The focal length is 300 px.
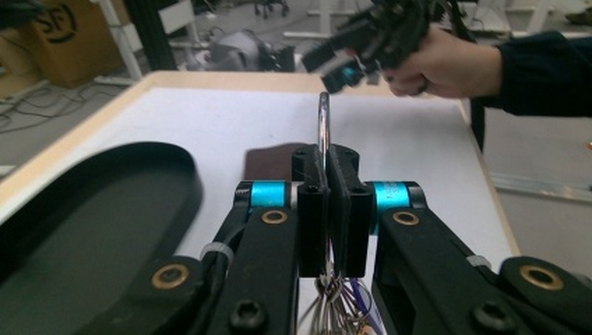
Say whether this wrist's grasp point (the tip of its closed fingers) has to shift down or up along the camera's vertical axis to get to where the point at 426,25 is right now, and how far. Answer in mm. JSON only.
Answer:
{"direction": "up", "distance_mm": 146}

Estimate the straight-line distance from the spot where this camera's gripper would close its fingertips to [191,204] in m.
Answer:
0.203

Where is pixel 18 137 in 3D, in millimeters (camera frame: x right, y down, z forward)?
(-1490, -161, 1615)

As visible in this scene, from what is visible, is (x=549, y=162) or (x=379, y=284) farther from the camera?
(x=549, y=162)

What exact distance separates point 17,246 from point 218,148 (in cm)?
21.2

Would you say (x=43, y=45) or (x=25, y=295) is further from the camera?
(x=43, y=45)

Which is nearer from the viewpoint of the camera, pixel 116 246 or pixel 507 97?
pixel 116 246

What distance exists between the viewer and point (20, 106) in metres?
1.890

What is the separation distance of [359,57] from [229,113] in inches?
8.84

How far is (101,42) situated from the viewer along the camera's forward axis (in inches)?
82.77

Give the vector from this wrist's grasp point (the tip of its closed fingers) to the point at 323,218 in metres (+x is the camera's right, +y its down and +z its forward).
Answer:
(-0.002, 0.007, -0.028)

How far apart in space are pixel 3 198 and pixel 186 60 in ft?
6.491

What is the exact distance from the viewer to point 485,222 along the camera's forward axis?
0.269 meters

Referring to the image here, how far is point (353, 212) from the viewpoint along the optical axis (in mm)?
82

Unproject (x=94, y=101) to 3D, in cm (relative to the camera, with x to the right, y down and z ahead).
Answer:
(-126.3, -41.5, 188.1)

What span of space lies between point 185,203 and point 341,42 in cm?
23.9

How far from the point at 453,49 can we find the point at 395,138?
0.114m

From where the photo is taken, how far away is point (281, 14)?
3071mm

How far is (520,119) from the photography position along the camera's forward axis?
148.5cm

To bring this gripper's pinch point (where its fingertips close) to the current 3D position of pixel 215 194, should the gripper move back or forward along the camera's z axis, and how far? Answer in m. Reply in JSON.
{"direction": "forward", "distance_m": 0.205}

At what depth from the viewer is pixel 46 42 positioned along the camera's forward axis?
6.140 ft

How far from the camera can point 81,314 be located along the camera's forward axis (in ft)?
0.749

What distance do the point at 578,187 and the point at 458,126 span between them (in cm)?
114.1

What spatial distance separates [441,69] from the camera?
0.305 m

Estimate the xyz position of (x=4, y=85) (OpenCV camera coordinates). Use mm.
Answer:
(-1907, -534, 1973)

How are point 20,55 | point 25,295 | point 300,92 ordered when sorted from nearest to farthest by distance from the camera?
1. point 25,295
2. point 300,92
3. point 20,55

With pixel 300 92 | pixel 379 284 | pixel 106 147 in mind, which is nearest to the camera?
pixel 379 284
